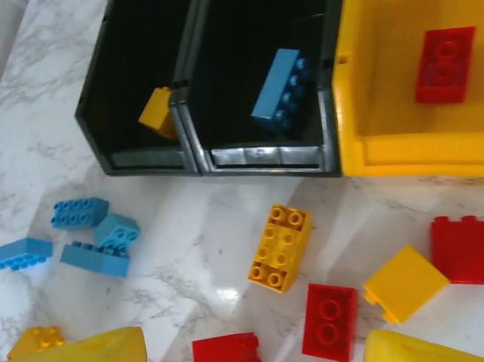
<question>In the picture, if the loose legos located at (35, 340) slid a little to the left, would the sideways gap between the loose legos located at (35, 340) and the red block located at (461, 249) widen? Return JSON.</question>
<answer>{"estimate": "yes"}</answer>
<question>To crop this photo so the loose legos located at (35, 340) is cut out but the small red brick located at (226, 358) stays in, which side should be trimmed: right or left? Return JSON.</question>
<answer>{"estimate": "left"}</answer>
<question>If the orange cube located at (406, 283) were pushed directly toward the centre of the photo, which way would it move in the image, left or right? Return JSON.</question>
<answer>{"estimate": "left"}</answer>
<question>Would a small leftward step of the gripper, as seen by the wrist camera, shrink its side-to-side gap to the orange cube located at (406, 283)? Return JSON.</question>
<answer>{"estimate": "no"}</answer>
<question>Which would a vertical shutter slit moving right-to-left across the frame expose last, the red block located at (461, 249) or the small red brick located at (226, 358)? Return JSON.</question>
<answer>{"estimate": "the small red brick"}</answer>
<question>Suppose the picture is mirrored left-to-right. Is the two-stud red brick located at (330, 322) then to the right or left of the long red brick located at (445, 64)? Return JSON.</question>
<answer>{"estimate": "right"}</answer>
